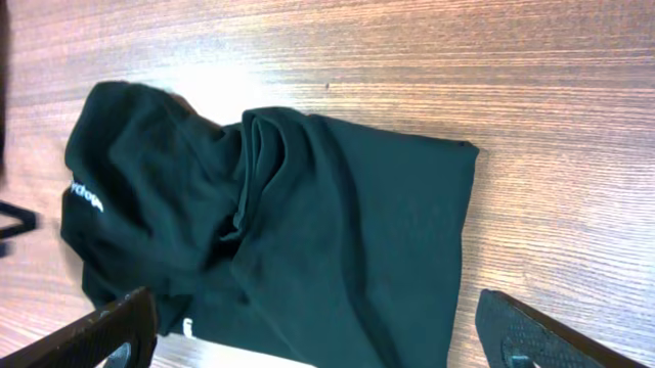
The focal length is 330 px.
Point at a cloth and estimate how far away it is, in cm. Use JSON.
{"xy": [280, 218], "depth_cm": 27.4}
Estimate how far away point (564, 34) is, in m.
0.231
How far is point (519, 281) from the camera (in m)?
0.239
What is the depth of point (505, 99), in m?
0.242
